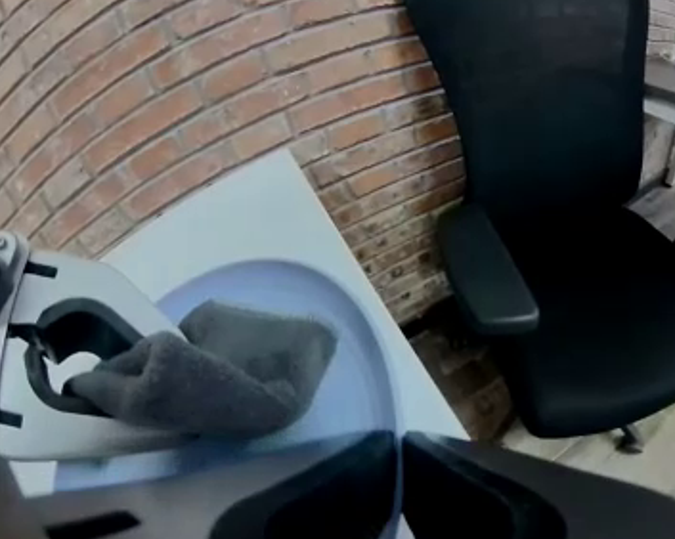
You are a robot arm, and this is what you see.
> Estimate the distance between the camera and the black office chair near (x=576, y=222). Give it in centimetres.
Roughly 52.7 cm
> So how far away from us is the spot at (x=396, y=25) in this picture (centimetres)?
Roughly 45.7 cm
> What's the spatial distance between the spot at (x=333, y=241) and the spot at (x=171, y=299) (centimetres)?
Roughly 14.5 cm
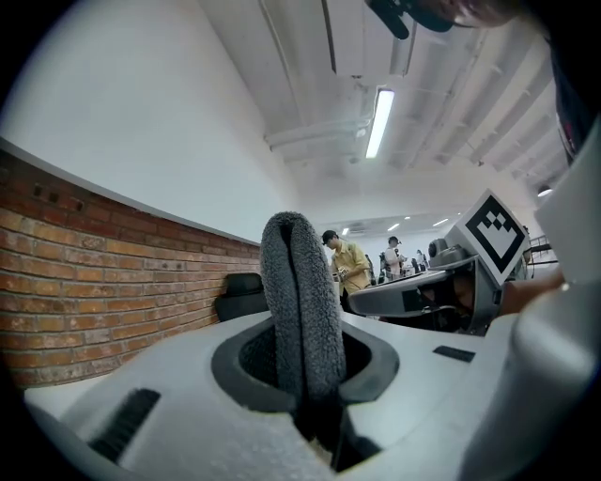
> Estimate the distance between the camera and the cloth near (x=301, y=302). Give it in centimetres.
Roughly 7.3 cm
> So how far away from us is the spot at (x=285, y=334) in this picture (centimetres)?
Roughly 7.1 cm
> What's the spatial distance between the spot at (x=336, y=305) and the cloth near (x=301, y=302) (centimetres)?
Roughly 1.9 cm
